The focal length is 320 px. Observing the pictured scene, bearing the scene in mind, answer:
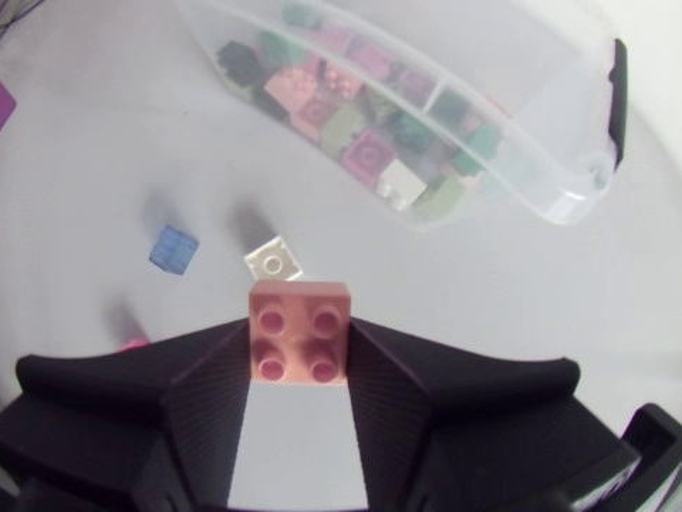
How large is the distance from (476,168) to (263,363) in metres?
0.115

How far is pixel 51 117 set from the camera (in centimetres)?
25.8

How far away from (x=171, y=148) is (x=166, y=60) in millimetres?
127

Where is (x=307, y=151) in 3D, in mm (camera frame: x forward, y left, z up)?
(268, 28, 90)

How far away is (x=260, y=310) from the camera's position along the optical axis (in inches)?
3.86

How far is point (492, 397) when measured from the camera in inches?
1.77

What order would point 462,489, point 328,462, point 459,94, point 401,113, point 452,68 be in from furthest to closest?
point 452,68
point 328,462
point 401,113
point 459,94
point 462,489

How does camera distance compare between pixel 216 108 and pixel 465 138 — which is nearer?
pixel 465 138

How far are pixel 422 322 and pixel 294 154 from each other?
0.576ft

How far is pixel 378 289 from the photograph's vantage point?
9.93 inches

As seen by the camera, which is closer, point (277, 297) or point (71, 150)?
point (277, 297)

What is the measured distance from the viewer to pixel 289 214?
25.7 cm

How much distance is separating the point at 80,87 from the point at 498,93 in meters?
0.476

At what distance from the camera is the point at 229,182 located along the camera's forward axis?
10.15 inches

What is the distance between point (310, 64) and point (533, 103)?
211 millimetres

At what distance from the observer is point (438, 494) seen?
0.039 metres

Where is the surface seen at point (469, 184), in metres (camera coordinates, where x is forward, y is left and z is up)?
(0.148, -0.064, 0.034)

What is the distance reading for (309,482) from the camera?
223mm

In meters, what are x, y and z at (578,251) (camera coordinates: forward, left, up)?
(0.273, -0.252, 0.001)

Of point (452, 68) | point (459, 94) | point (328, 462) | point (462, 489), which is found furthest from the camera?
point (452, 68)

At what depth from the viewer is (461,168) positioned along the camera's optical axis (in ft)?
0.459

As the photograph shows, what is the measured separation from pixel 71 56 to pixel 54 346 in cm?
40.4

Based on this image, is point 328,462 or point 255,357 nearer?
point 255,357
